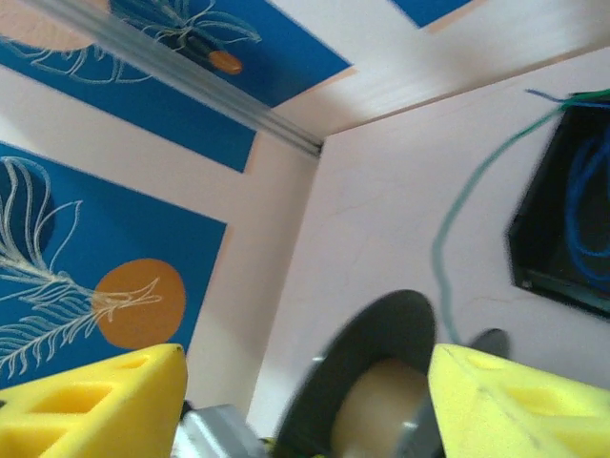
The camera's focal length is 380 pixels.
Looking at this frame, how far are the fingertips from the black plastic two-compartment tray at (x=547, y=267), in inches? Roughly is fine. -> 15
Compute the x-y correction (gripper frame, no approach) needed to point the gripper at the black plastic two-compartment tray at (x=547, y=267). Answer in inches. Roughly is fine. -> right 9, down 5
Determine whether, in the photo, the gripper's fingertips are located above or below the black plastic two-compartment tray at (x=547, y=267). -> below
